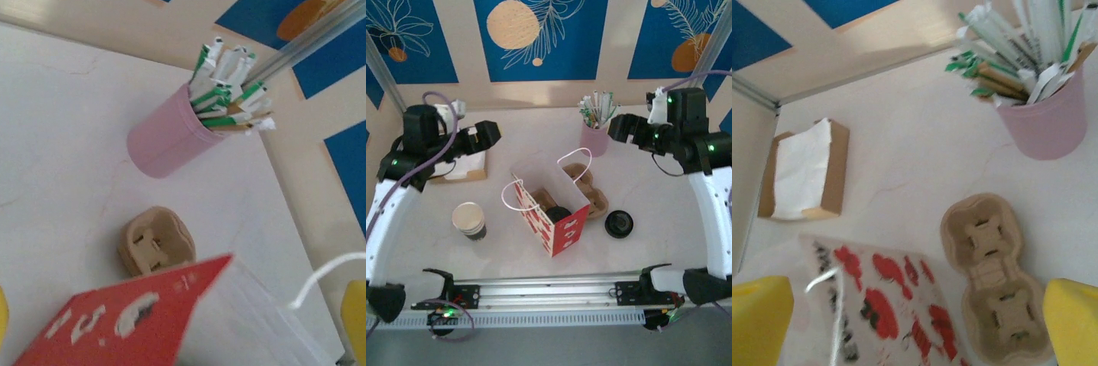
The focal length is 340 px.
Input: How much approach distance remains between the fingertips and the bag located at 141,324?
Output: Looks like 8.9 centimeters.
Input: how much left or right till im lined up with the bag located at 141,324
Output: Something like 2.0 centimeters to the left.
Input: What's the vertical misalignment between the gripper heading and the bag located at 141,324, seen in the wrist cam?
Output: 11.6 centimeters down in the tool frame.
